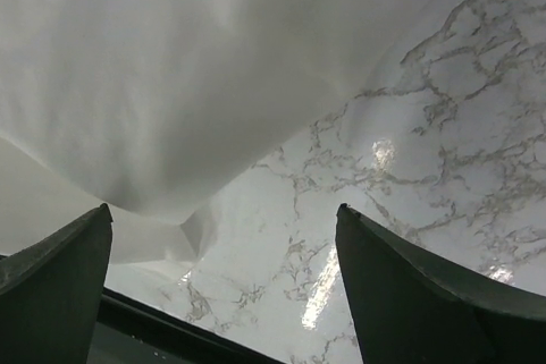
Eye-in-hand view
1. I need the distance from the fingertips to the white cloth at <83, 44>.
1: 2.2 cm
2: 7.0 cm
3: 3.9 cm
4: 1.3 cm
2
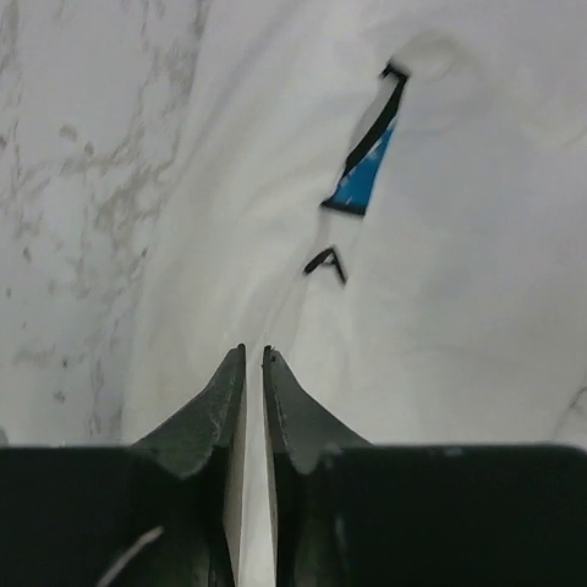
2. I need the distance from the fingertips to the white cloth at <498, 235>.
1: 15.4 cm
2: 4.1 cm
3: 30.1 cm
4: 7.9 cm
1
